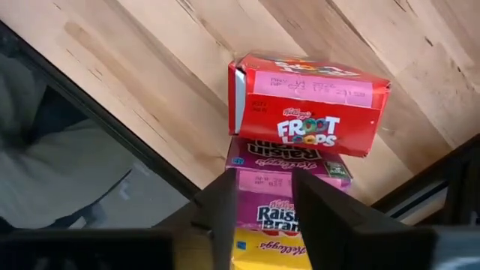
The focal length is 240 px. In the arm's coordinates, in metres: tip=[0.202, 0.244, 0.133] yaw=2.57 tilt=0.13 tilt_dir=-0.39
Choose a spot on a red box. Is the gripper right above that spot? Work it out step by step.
Red box: pixel (307, 103)
Going straight down, the gripper lands at: (274, 99)
Gap right in the image ≈ 0.016 m
Gap up in the image ≈ 0.029 m
Image right, in the arm's axes = (cos(yaw), sin(yaw)) = (cos(2.57), sin(2.57)) = (-0.841, 0.541)
Image up, in the arm's axes = (-sin(yaw), cos(yaw)) = (-0.541, -0.841)
Move = gap right × image right + gap up × image up = 0.016 × (-0.841, 0.541) + 0.029 × (-0.541, -0.841) = (-0.029, -0.016) m
Target = tip + move = (0.202, 0.244) + (-0.029, -0.016) = (0.173, 0.228) m
Length of the move = √((-0.029)² + (-0.016)²) = 0.033 m
Lined up (within 0.02 m)? 0.033 ≥ 0.02, so no
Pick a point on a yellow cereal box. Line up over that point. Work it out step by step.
Yellow cereal box: pixel (267, 250)
Going straight down, the gripper lands at: (274, 99)
Gap right in the image ≈ 0.000 m
Gap up in the image ≈ -0.070 m
Image right, in the arm's axes = (cos(yaw), sin(yaw)) = (cos(2.57), sin(2.57)) = (-0.841, 0.541)
Image up, in the arm's axes = (-sin(yaw), cos(yaw)) = (-0.541, -0.841)
Move = gap right × image right + gap up × image up = 0.000 × (-0.841, 0.541) + (-0.070) × (-0.541, -0.841) = (0.038, 0.059) m
Target = tip + move = (0.202, 0.244) + (0.038, 0.059) = (0.240, 0.303) m
Length of the move = √(0.038² + 0.059²) = 0.070 m
Lined up already (within 0.02 m)? 0.070 ≥ 0.02, so no
